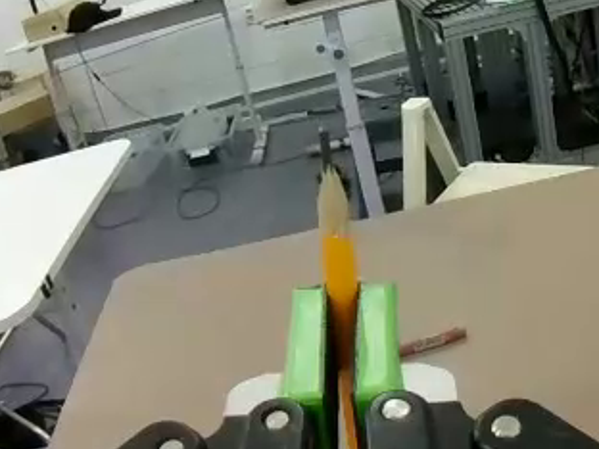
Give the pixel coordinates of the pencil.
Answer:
(338, 235)

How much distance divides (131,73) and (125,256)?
160.6 centimetres

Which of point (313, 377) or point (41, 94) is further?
point (41, 94)

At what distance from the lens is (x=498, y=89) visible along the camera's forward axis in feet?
9.171

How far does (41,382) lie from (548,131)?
1.980 meters

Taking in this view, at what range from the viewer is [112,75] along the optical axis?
4.109m

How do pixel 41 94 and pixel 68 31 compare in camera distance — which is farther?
pixel 41 94

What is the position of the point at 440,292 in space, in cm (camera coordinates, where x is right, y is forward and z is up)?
(12.7, 62.0, -6.3)

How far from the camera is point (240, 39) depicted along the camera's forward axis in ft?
13.336

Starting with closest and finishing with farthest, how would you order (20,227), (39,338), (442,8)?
(20,227)
(442,8)
(39,338)

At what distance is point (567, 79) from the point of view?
7.007ft

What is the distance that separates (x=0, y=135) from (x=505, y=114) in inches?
98.99

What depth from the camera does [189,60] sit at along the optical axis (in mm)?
4115

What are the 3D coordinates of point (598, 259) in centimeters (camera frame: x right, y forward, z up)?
(27.0, 59.4, -3.7)

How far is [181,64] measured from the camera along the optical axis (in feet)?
13.521

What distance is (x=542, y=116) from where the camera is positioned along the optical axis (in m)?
2.317

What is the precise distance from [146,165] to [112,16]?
0.980 meters

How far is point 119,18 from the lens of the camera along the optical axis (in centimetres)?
302.6
